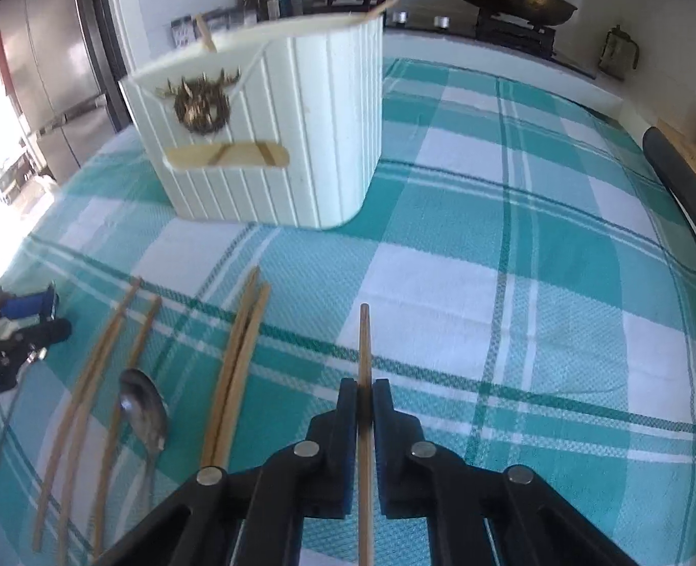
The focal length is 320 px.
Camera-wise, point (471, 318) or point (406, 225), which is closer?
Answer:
It's point (471, 318).
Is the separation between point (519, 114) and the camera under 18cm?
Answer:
No.
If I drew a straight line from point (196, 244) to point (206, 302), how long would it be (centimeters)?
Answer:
5.6cm
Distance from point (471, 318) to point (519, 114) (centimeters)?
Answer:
33.7cm or so.
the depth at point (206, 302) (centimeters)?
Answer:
About 17.7cm.
